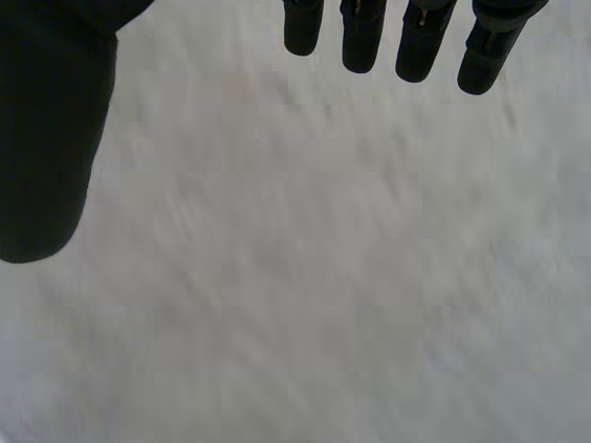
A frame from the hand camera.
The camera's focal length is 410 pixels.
distance camera the point at (225, 427)
[1] 21.5 in [2] 35.6 in
Answer: [1]
I'd like the distance from the camera to the point at (242, 322).
[1] 38.0 in [2] 21.7 in
Answer: [2]
What's the depth of the point at (90, 293) in this frame?
[1] 20.6 in [2] 37.7 in
Answer: [1]
What distance separates the point at (108, 382) from the camera?
[1] 11.2 in [2] 3.3 in [3] 20.7 in [4] 6.1 in
Answer: [3]
The point at (220, 214) is how far from the camera?
[1] 10.2 in [2] 2.3 in [3] 21.6 in [4] 4.8 in
Answer: [3]
